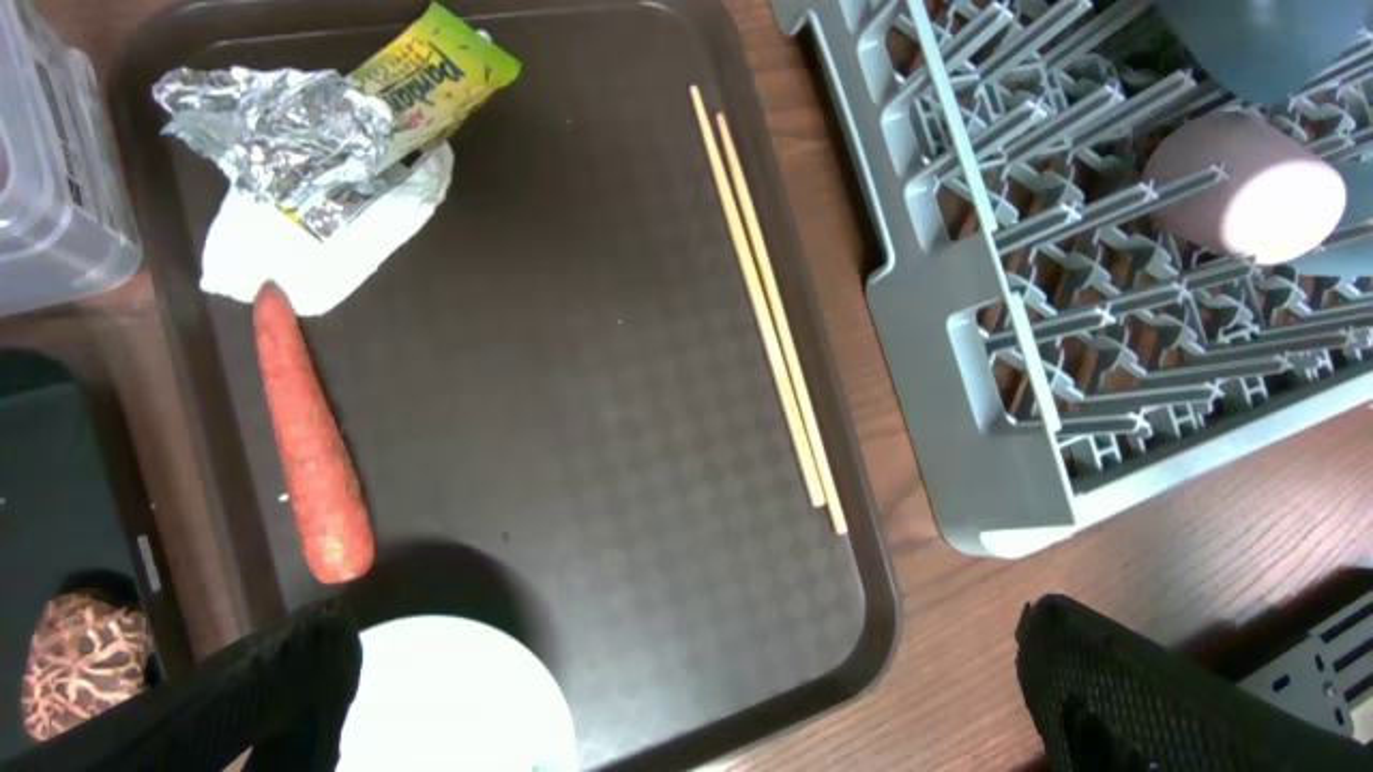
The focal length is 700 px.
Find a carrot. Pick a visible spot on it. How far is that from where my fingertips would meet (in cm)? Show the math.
Where the fingertips would meet: at (685, 633), depth ≈ 9.5 cm
Carrot: at (331, 524), depth ≈ 29.1 cm
Forward = object depth - fingertip depth = 29.1 - 9.5 = 19.6 cm
Right of the fingertips ≈ -15.0 cm
Down from the fingertips ≈ 2.4 cm
Straight-line distance = √(forward² + right² + down²) = √(19.6² + (-15.0)² + 2.4²) = 24.8 cm
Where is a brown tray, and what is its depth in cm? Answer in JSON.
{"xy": [541, 361], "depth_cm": 34.9}
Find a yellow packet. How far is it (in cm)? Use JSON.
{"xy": [440, 67], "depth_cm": 33.0}
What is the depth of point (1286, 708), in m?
0.432
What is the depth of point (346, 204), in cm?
30.4
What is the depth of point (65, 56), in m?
0.286
